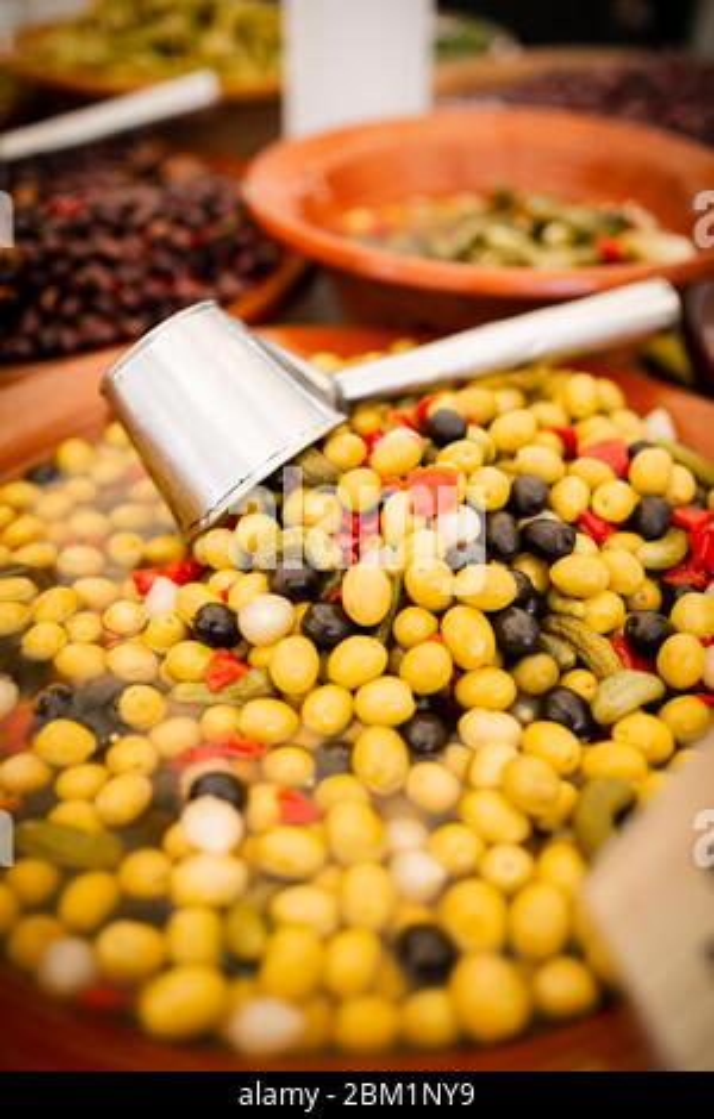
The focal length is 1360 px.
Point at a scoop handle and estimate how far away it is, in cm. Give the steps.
Position in the image: (520, 341)
Edges: (339, 389), (679, 301)
Span in the image = √((679 - 339)² + (389 - 301)²) = 351 px
True span ≈ 17.4 cm
Depth = focal length · true span / span in the image = 1360 · 17.4 / 351 = 67.4 cm
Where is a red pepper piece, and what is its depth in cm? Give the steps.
Position in the image: (220, 751)
Edges: (174, 758), (262, 744)
Span in the image = √((262 - 174)² + (758 - 744)²) = 89 px
True span ≈ 3.6 cm
Depth = focal length · true span / span in the image = 1360 · 3.6 / 89 = 55.0 cm
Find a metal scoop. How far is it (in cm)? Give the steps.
Position in the image: (289, 403)
Edges: (127, 427), (674, 303)
Span in the image = √((674 - 127)² + (427 - 303)²) = 561 px
True span ≈ 25.1 cm
Depth = focal length · true span / span in the image = 1360 · 25.1 / 561 = 60.8 cm
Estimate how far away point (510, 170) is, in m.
0.97
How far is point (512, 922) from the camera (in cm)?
48.9
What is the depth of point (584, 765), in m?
0.54
